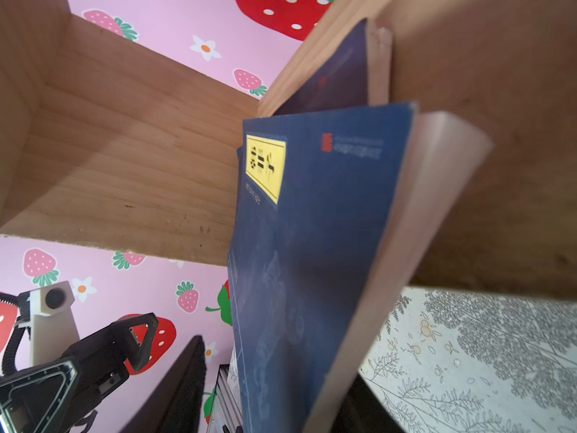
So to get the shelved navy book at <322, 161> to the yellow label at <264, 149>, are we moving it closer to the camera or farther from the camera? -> Farther
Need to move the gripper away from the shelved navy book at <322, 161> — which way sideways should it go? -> Left
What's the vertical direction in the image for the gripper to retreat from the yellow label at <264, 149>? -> Down
